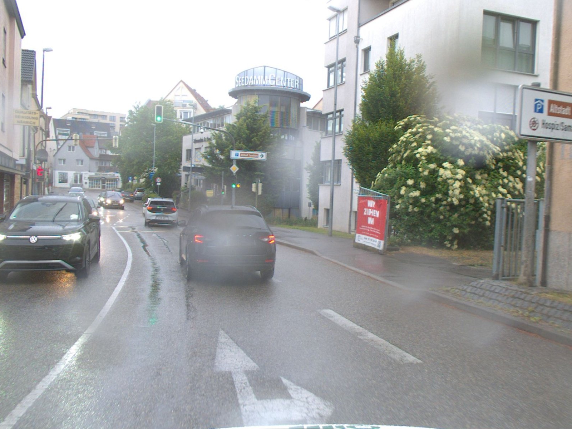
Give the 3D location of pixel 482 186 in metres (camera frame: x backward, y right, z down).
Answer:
(-20.21, 6.97, -0.93)

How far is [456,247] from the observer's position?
2033cm

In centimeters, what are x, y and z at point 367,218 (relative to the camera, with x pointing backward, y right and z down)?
(-1923, 272, 12)

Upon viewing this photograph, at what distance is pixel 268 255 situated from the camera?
1070cm

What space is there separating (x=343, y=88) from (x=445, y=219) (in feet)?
54.2

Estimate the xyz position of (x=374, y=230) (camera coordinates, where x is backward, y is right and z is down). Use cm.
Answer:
(-1870, 288, 48)

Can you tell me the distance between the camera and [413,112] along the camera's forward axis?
76.8 feet

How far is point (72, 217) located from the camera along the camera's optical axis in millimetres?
12159

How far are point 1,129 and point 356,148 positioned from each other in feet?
48.3

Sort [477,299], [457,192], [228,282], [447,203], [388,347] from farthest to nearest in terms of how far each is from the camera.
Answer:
1. [447,203]
2. [457,192]
3. [228,282]
4. [477,299]
5. [388,347]

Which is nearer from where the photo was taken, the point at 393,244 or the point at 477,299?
the point at 477,299

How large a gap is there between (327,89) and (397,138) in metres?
15.4

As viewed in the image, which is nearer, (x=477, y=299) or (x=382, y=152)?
(x=477, y=299)

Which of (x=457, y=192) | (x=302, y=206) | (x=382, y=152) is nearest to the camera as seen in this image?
(x=457, y=192)

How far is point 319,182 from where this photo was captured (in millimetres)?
43345

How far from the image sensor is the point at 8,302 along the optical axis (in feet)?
31.0

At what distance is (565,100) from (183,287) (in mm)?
7034

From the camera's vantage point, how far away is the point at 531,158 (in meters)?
20.5

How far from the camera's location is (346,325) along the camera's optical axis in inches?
303

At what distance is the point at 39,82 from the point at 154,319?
1398 inches

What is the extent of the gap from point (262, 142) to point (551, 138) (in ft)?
153

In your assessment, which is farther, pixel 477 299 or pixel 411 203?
pixel 411 203

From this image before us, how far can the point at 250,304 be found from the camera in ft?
31.9
